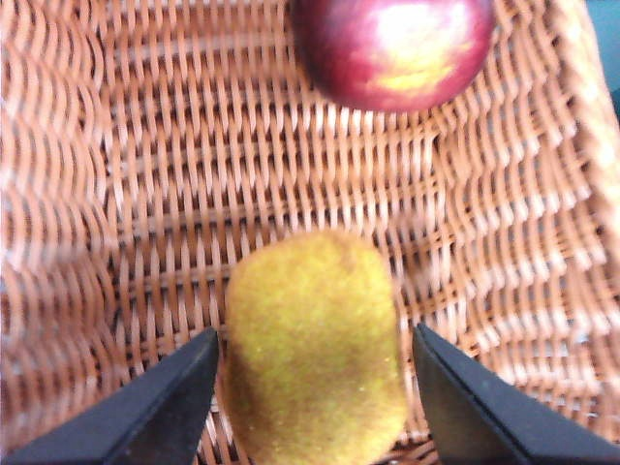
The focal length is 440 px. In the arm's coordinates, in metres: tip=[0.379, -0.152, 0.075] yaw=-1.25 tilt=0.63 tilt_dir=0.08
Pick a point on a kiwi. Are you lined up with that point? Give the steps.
Kiwi: at (315, 348)
Where the gripper would land if lowered straight down: (320, 338)
Error right in the picture ~ -0.003 m
Error up in the picture ~ -0.002 m
Picture right, in the arm's axes = (cos(yaw), sin(yaw)) = (cos(-1.25), sin(-1.25)) = (0.315, -0.949)
Picture up, in the arm's axes = (-sin(yaw), cos(yaw)) = (0.949, 0.315)
Move = error right * picture right + error up * picture up = -0.003 * (0.315, -0.949) + (-0.002) * (0.949, 0.315) = (-0.003, 0.002) m
New position = tip + move = (0.379, -0.152) + (-0.003, 0.002) = (0.376, -0.150) m
Length of the move = sqrt((-0.003)**2 + 0.002**2) = 0.004 m
Lined up (within 0.02 m)? 0.004 < 0.02, so yes
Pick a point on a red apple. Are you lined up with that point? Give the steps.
Red apple: at (393, 47)
Where the gripper would land if lowered straight down: (320, 338)
Error right in the picture ~ 0.020 m
Error up in the picture ~ 0.084 m
Picture right, in the arm's axes = (cos(yaw), sin(yaw)) = (cos(-1.25), sin(-1.25)) = (0.315, -0.949)
Picture up, in the arm's axes = (-sin(yaw), cos(yaw)) = (0.949, 0.315)
Move = error right * picture right + error up * picture up = 0.020 * (0.315, -0.949) + 0.084 * (0.949, 0.315) = (0.086, 0.007) m
New position = tip + move = (0.379, -0.152) + (0.086, 0.007) = (0.465, -0.145) m
Length of the move = sqrt(0.086**2 + 0.007**2) = 0.086 m
Lined up (within 0.02 m)? 0.086 >= 0.02, so no
